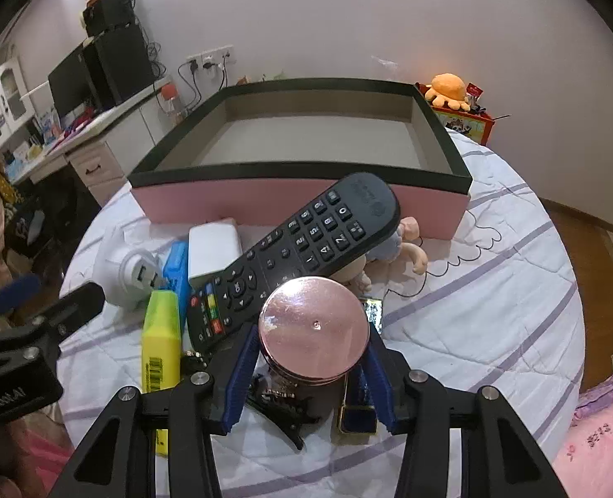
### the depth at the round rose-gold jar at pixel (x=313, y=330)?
9.6 cm

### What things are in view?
There's a black remote, a yellow highlighter, a round rose-gold item, a large open box, a white block-like item, a small doll-like figure and an orange plush toy, among other things.

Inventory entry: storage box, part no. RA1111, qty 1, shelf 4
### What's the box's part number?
RA1111

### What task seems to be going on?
A gripper seems to be picking up or moving a round, shiny pinkish item, perhaps to put it in the open box.

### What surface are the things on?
They're on a round table with a white, quilted-looking cover that has greyish stripes.

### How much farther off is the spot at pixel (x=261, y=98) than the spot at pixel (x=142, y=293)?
18.3 cm

